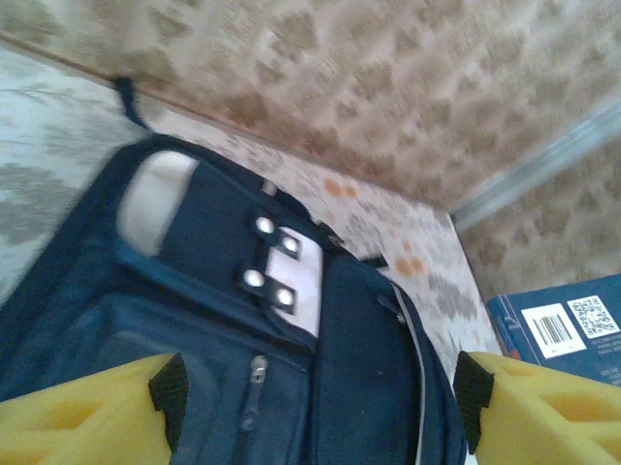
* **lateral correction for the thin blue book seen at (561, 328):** Right.
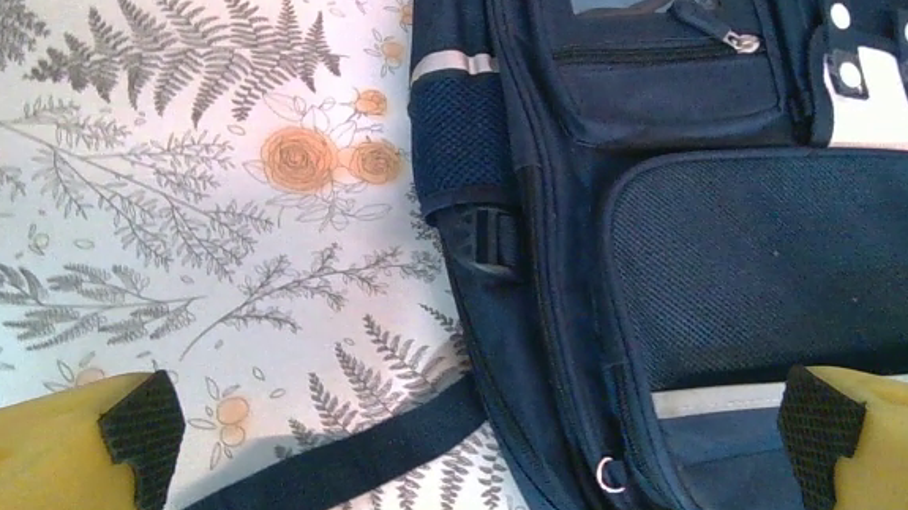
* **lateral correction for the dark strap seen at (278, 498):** Left.
